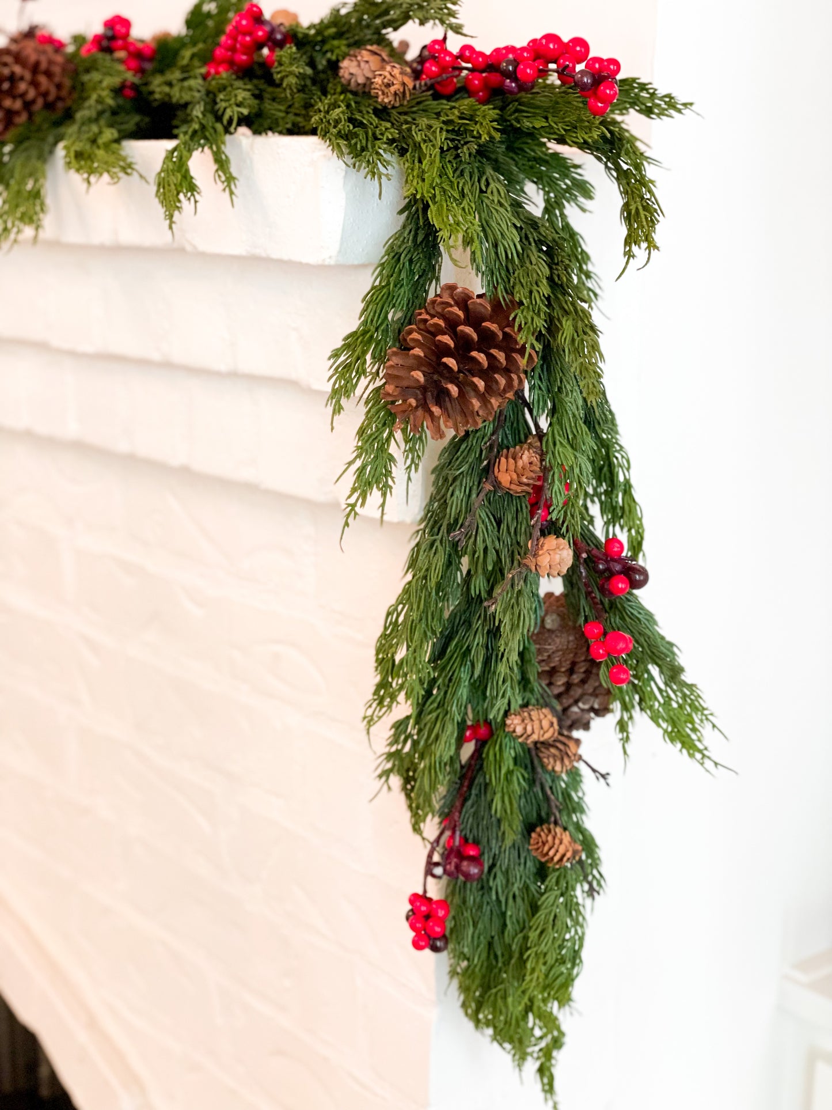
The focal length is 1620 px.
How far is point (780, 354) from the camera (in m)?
0.887
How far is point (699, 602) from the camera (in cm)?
88.5
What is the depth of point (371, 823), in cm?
85.9
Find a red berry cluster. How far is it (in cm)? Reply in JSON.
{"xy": [519, 70], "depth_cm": 68.1}
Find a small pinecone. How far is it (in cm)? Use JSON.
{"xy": [456, 363], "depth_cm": 67.2}
